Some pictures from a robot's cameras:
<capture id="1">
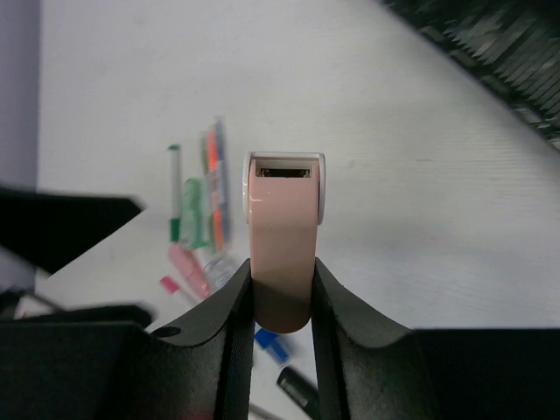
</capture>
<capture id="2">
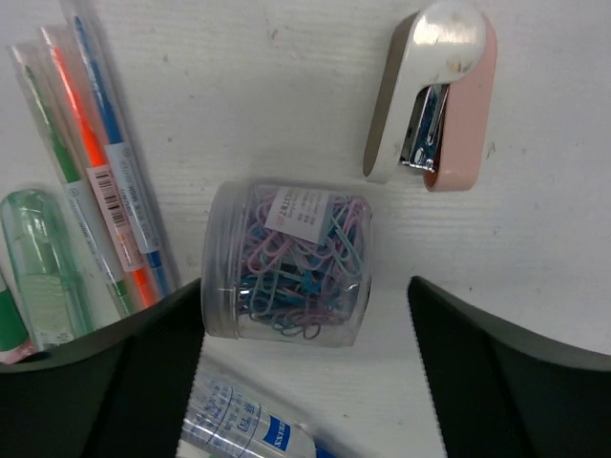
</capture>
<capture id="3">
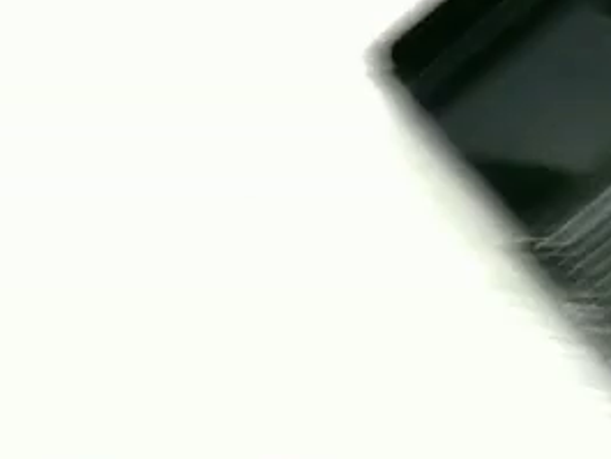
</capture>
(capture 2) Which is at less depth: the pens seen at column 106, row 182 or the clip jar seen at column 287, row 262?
clip jar
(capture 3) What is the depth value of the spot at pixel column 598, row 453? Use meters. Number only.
0.348
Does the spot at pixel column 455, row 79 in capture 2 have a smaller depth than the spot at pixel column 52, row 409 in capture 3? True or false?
True.
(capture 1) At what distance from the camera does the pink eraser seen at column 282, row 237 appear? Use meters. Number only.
0.109
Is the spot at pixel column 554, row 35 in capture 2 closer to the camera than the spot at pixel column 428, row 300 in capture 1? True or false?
True.
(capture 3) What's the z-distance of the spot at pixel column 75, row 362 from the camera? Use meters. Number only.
0.422
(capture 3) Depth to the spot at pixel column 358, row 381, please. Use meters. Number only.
0.380
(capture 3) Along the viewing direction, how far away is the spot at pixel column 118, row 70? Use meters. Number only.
0.447
